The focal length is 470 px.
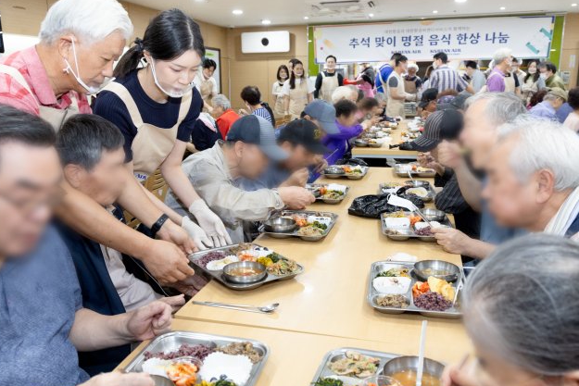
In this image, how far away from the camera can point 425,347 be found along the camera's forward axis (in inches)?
65.8

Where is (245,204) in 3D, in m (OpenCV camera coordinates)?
(-0.27, 0.07, 2.86)

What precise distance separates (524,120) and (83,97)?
190 cm

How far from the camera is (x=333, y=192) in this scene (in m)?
3.90

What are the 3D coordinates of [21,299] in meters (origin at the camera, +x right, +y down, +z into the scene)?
(-0.67, 0.26, 1.13)

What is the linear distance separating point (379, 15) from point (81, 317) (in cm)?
1221

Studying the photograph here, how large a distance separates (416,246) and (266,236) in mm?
894

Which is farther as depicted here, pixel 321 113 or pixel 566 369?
pixel 321 113

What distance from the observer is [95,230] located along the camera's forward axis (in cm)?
162

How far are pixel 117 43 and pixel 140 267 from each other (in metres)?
1.20

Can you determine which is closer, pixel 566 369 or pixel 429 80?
pixel 566 369

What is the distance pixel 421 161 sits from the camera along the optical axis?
4.64 metres

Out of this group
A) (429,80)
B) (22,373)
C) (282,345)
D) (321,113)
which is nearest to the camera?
(22,373)

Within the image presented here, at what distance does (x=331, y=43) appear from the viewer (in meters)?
13.9

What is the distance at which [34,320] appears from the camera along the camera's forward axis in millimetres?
1291

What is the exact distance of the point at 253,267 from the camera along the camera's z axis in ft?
7.54

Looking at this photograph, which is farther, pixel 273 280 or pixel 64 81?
pixel 273 280

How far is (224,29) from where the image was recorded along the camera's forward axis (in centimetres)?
1447

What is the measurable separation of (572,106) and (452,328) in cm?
477

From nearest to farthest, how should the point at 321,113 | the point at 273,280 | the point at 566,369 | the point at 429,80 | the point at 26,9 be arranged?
the point at 566,369 → the point at 273,280 → the point at 321,113 → the point at 26,9 → the point at 429,80

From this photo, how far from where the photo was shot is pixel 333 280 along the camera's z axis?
2.27 meters

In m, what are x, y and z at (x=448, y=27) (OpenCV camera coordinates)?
(4.38, -4.57, 12.94)

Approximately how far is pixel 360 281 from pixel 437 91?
6.73 meters
